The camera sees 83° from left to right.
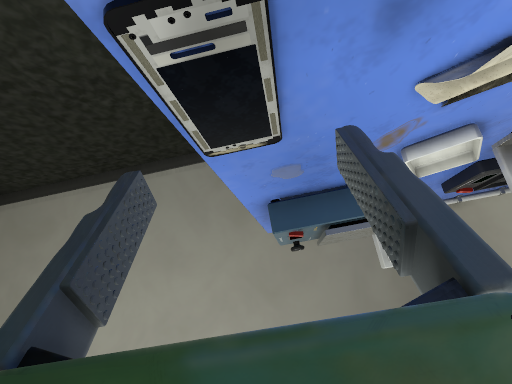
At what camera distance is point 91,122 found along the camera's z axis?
1.45m

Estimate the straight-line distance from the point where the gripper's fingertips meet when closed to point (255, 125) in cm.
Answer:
10.2

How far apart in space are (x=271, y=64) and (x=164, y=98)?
0.235 ft

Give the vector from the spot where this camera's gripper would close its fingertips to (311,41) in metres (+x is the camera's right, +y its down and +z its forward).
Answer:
(0.040, -0.074, 0.021)

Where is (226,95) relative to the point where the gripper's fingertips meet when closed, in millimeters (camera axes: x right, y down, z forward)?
(-12, -53, 49)

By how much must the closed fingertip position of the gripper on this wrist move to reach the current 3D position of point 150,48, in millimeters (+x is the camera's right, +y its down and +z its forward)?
(-46, -61, 2)

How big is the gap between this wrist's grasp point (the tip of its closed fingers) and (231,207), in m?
1.68

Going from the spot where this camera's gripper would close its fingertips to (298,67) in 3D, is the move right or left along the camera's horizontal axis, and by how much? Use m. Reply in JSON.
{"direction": "right", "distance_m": 0.035}

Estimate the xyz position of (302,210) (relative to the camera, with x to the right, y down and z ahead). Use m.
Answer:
(0.075, 0.030, 0.469)

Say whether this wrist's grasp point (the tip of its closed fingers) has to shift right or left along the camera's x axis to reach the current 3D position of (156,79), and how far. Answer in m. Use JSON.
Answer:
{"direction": "left", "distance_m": 0.050}

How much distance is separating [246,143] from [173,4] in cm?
14.7

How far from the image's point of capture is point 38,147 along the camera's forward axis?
1577 millimetres

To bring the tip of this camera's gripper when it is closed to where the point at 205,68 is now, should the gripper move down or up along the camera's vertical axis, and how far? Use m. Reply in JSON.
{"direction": "up", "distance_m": 0.059}

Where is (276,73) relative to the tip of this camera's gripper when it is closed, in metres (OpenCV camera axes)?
(0.021, -0.065, 0.042)

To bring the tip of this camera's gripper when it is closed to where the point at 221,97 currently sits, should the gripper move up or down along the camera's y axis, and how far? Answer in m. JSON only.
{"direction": "up", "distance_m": 0.052}

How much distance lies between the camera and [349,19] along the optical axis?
0.16 m

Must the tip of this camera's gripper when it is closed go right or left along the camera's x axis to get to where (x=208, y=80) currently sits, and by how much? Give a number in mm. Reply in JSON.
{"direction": "left", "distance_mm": 21}

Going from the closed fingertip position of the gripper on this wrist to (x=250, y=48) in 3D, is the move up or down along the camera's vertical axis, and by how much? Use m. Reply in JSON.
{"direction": "up", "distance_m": 0.067}

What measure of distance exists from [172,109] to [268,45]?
0.261ft

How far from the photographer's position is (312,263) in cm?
166.3
